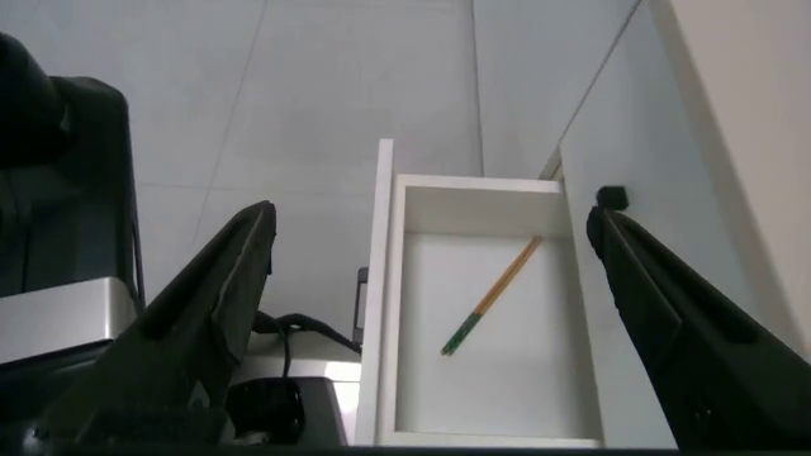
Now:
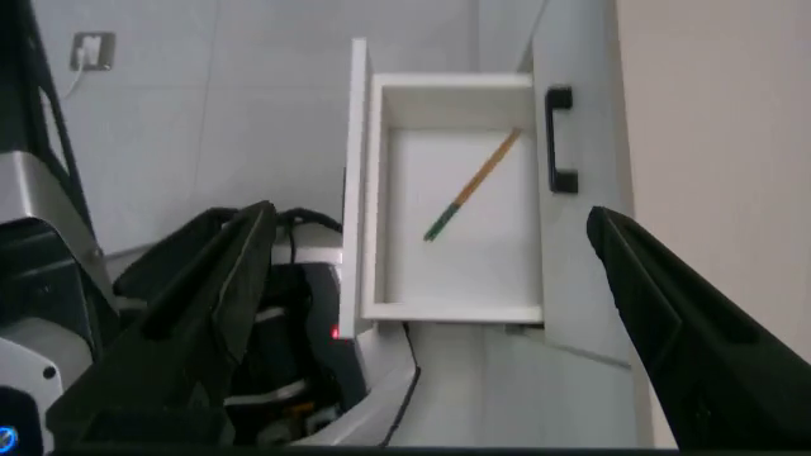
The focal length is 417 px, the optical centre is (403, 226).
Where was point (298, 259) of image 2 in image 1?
[292, 371]
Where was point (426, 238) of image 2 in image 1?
[444, 352]
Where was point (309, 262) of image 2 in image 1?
[304, 376]
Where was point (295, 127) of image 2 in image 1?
[297, 231]
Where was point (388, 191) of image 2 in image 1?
[403, 298]
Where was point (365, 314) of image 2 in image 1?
[383, 440]
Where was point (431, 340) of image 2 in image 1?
out of view
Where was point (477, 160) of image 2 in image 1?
[497, 267]
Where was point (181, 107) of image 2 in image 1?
[182, 206]
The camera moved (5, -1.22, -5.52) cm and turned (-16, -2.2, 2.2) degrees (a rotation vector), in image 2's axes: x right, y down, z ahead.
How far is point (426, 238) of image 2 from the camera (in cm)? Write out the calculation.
Same point in image 1: (444, 352)
Lens distortion: small
Without the rotation = (444, 352) rotated by (16, 2.2, -2.2) degrees = (461, 230)
Disparity in x = 461 - 426 = 35 px
Pixels from centre = 461 - 403 = 58 px
Depth = (focal length * move right - pixels from centre * move ahead) / disparity = (417 * 5 - 58 * (-5.52)) / 35 = (2085 - (-320.16)) / 35 = 2405.16 / 35 = 68.7 cm
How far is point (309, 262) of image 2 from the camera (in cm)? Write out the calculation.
Same point in image 1: (304, 376)
Lens distortion: small
Without the rotation = (304, 376) rotated by (16, 2.2, -2.2) degrees = (329, 256)
Disparity in x = 329 - 309 = 20 px
Pixels from centre = 329 - 403 = -74 px
Depth = (focal length * move right - pixels from centre * move ahead) / disparity = (417 * 5 - (-74) * (-5.52)) / 20 = (2085 - 408.48) / 20 = 1676.52 / 20 = 83.8 cm
